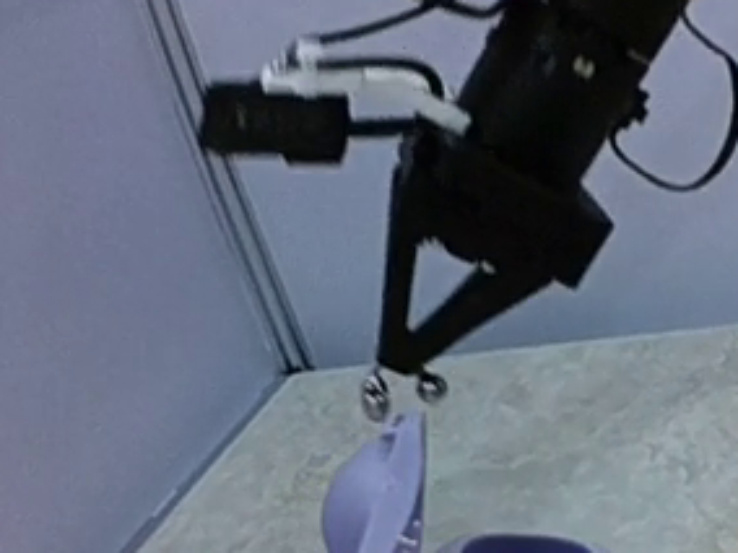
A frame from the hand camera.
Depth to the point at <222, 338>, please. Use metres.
0.987
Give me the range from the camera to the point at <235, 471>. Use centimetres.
84.3
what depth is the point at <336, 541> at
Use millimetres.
103
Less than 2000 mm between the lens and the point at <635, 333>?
Yep
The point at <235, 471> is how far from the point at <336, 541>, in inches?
30.2
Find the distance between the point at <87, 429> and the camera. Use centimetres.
79.5
